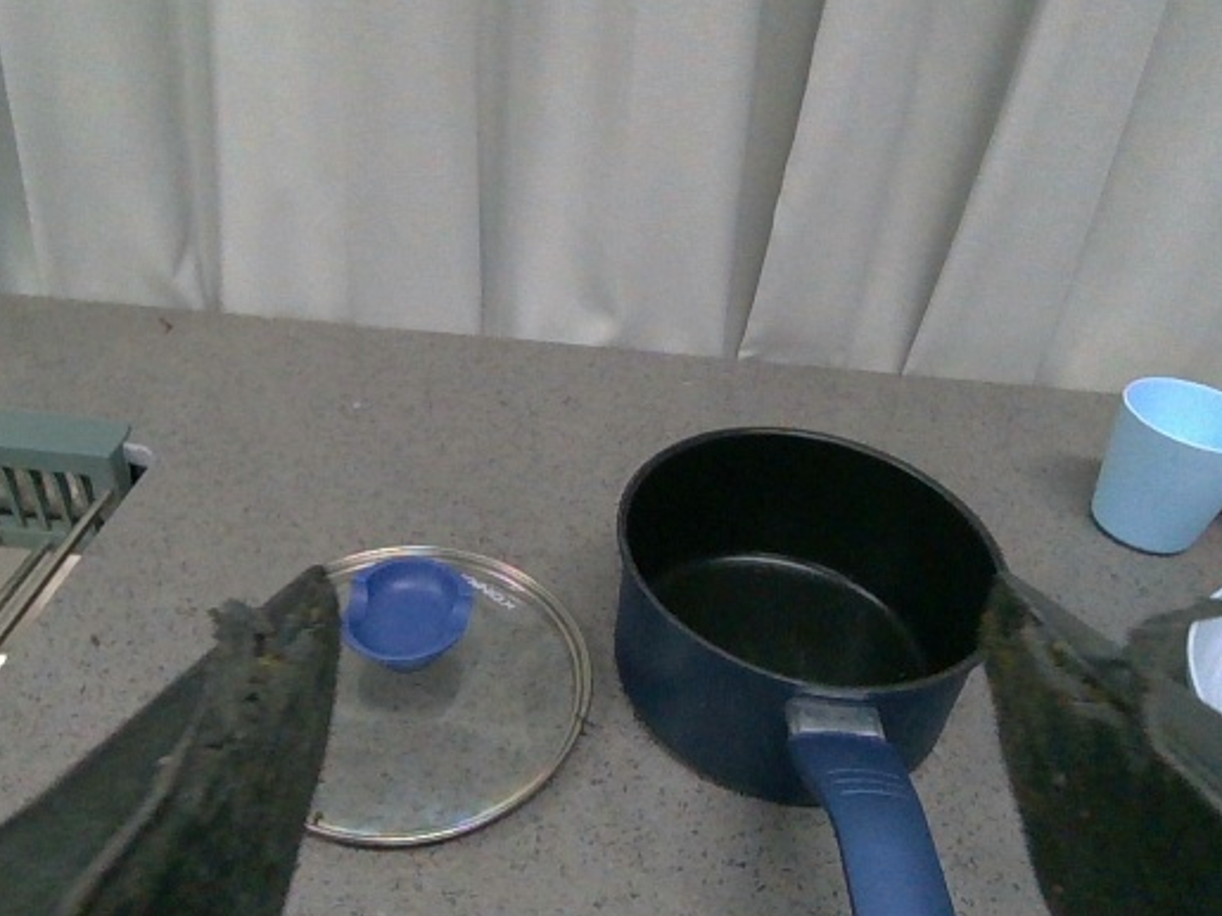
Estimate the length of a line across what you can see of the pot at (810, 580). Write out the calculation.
True size ≈ 13.2 cm
Opposite edges: (627, 691), (947, 713)
Size in the image = sqrt((947 - 627)^2 + (713 - 691)^2) = 321 px
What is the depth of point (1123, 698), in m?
0.076
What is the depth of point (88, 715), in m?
0.416
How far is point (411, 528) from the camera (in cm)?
53.3
